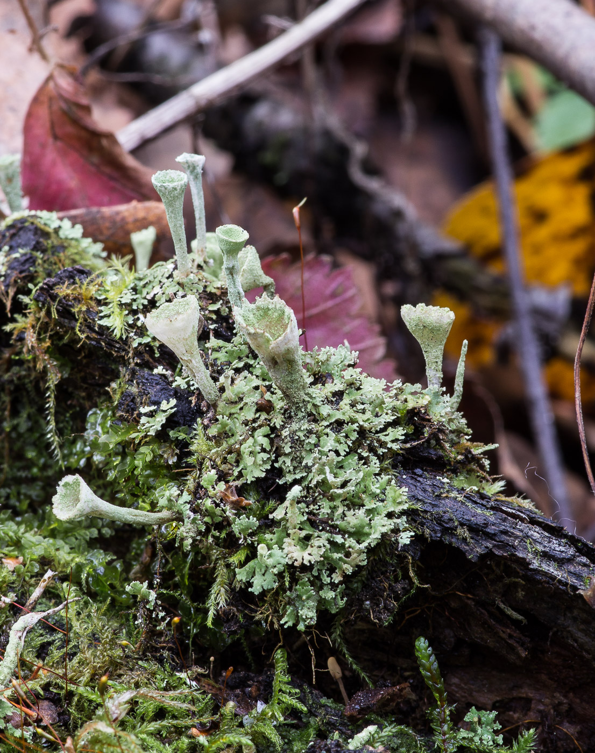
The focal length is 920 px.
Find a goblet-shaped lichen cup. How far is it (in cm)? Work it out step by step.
Location: (92, 504)
Endpoints: (54, 495), (174, 519)
Size in pixels = sqrt((174 - 54)^2 + (519 - 495)^2) = 122 px
Physical size: about 1.8 cm
Depth = focal length * physical size / size in pixels = 920 * 1.8 / 122 = 13.6 cm
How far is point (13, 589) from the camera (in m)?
0.145
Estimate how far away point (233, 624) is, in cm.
13.7
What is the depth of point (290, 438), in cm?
14.1
